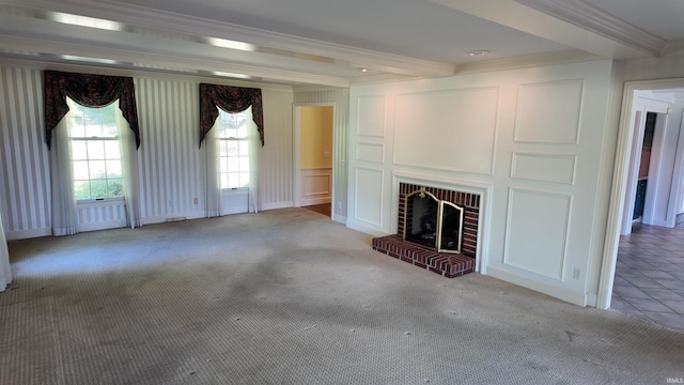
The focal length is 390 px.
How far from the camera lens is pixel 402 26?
3.06m

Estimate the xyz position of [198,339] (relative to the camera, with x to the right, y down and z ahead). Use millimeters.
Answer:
(-1127, 1152, 3072)

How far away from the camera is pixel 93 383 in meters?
2.52

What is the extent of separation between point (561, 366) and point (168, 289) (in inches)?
140

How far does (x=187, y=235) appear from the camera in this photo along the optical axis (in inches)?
234

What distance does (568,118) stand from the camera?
379 cm

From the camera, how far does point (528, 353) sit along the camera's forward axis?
294cm

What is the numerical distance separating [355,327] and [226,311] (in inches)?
46.7

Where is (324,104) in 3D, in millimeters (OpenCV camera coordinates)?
(-319, -1594, 7086)

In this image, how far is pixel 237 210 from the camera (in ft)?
24.6

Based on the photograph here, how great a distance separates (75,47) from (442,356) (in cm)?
469

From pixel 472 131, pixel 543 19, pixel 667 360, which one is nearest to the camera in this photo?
pixel 543 19

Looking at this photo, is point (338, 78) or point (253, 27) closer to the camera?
point (253, 27)

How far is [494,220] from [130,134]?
5.46 metres

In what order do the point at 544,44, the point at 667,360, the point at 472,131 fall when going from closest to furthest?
the point at 667,360
the point at 544,44
the point at 472,131

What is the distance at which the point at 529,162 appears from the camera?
4.12 m

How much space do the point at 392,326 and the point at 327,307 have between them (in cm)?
66

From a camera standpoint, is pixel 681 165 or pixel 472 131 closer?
pixel 472 131

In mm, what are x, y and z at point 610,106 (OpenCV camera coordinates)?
(2427, -777, 3539)

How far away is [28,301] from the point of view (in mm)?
3639

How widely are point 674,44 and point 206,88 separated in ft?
20.2

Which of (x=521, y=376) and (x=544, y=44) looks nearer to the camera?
(x=521, y=376)

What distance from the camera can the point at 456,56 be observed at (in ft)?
13.6
